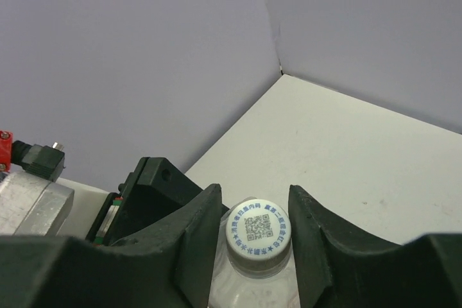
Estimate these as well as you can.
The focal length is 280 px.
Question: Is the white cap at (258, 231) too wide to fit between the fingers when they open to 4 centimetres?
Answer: no

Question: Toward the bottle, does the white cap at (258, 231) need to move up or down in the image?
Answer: down

